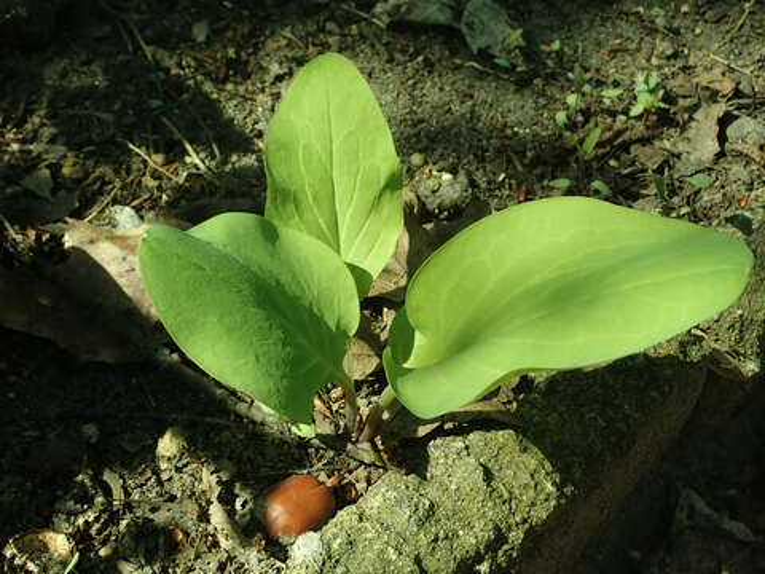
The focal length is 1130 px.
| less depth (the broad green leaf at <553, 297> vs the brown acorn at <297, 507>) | broad green leaf |
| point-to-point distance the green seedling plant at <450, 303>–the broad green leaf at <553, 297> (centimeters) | 3.1 |
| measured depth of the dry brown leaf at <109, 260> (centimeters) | 35.6 |
